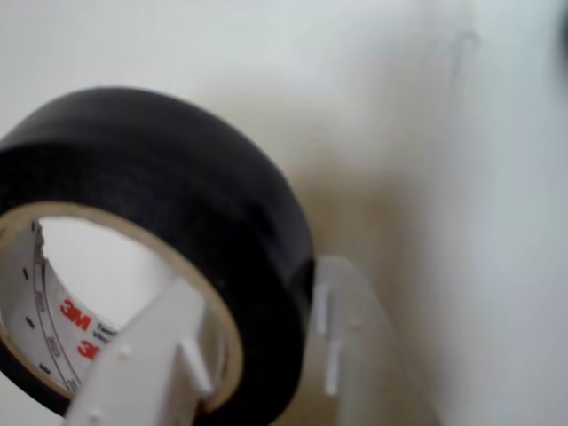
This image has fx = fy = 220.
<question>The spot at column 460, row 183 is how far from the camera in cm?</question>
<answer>12.7</answer>
